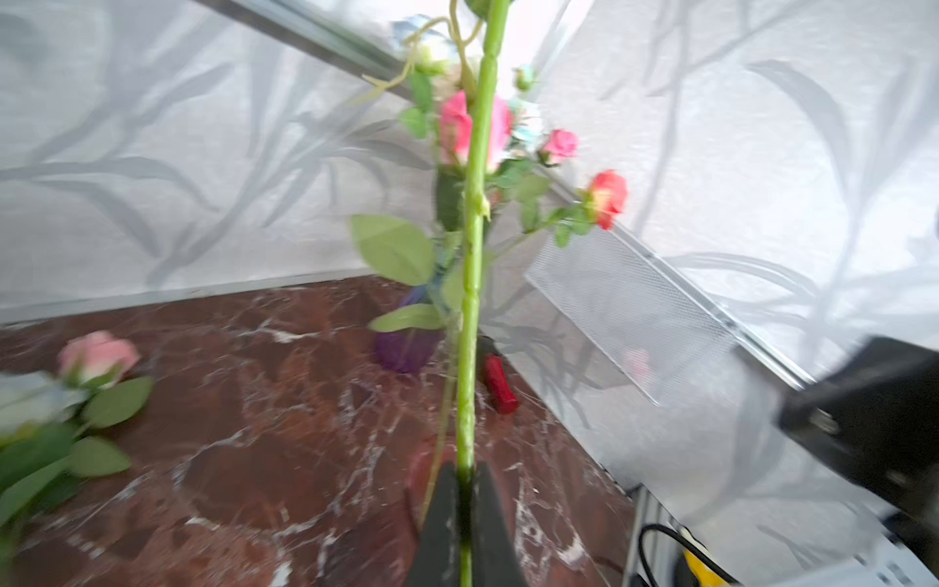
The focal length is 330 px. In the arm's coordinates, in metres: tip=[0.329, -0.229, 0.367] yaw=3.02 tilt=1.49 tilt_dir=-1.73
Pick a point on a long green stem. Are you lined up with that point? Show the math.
Long green stem: at (474, 200)
Where the gripper would land if lowered vertically: below the picture
Error right in the picture ≈ -0.031 m
Error up in the picture ≈ 0.027 m
Picture right, in the arm's axes = (cos(yaw), sin(yaw)) = (cos(3.02), sin(3.02)) = (-0.993, 0.121)
Picture up, in the arm's axes = (-sin(yaw), cos(yaw)) = (-0.121, -0.993)
Move = error right * picture right + error up * picture up = -0.031 * (-0.993, 0.121) + 0.027 * (-0.121, -0.993) = (0.028, -0.031) m
Target = tip + move = (0.329, -0.229) + (0.028, -0.031) = (0.357, -0.260) m
Distance to move = sqrt(0.028^2 + (-0.031)^2) = 0.042 m
Lined up (within 0.02 m)? 0.042 >= 0.02, so no
